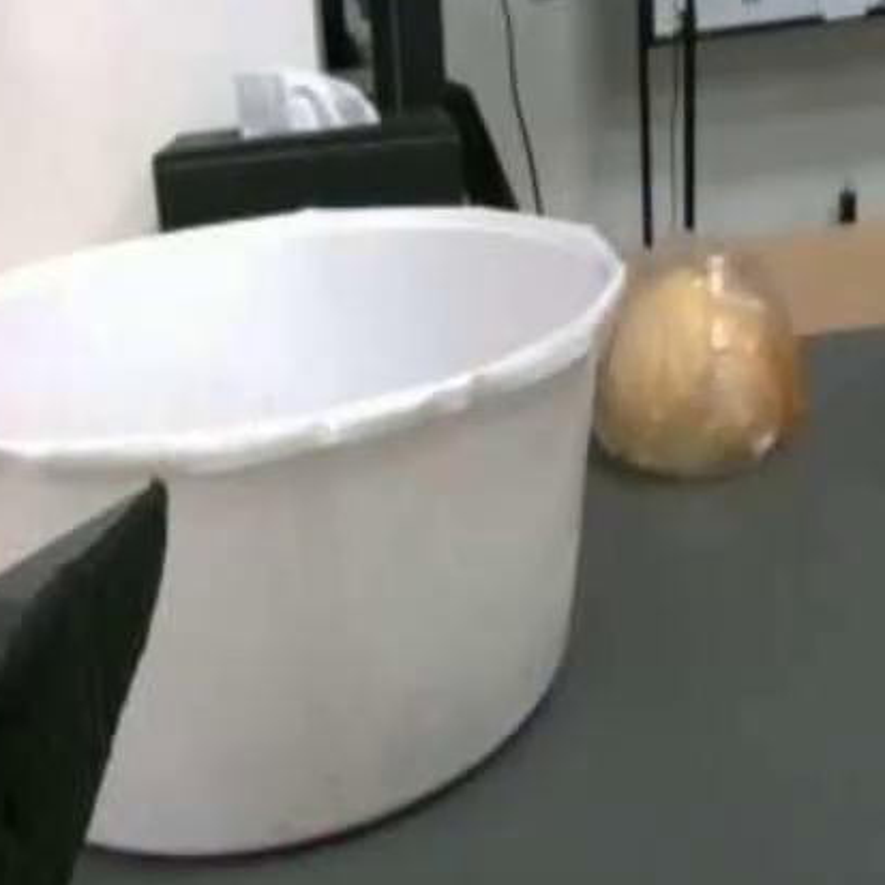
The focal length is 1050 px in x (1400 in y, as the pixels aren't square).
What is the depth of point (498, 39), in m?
3.018
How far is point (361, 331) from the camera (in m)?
0.420
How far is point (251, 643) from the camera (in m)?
0.256
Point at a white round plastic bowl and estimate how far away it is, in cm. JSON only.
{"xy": [281, 491], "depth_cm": 24.0}
